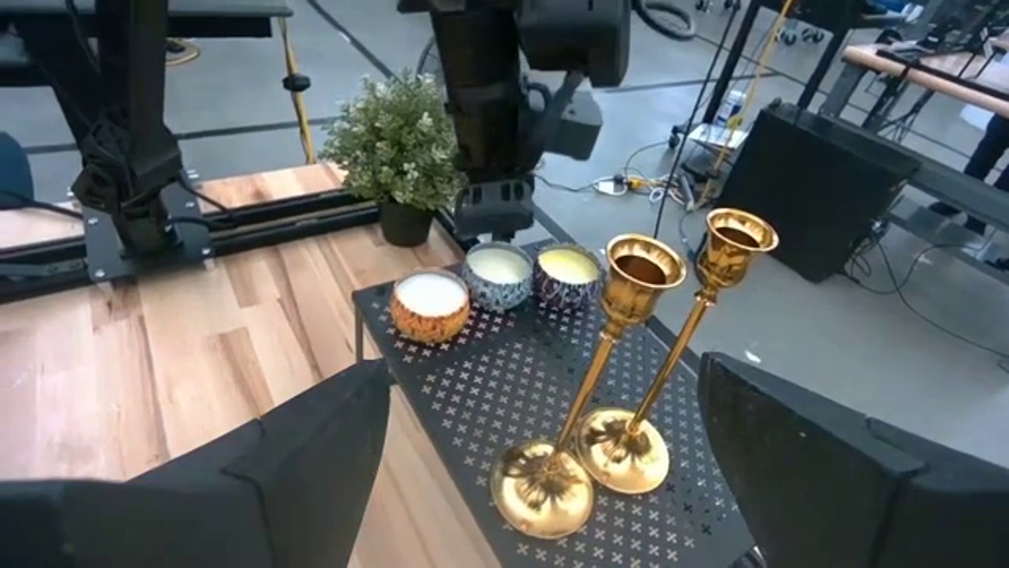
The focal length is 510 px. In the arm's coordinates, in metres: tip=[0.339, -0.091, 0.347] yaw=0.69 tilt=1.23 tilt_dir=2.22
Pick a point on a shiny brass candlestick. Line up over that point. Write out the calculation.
Shiny brass candlestick: at (621, 448)
Where the gripper would land: below the picture
Gap right in the picture ≈ 0.101 m
Gap up in the picture ≈ 0.123 m
Picture right, in the arm's axes = (cos(yaw), sin(yaw)) = (cos(0.69), sin(0.69)) = (0.771, 0.637)
Picture up, in the arm's axes = (-sin(yaw), cos(yaw)) = (-0.637, 0.771)
Move = gap right * picture right + gap up * picture up = 0.101 * (0.771, 0.637) + 0.123 * (-0.637, 0.771) = (0.000, 0.159) m
Target = tip + move = (0.339, -0.091) + (0.000, 0.159) = (0.339, 0.068) m
Length of the move = sqrt(0.000^2 + 0.159^2) = 0.159 m
Lined up to begin with (within 0.02 m)? 0.159 >= 0.02, so no
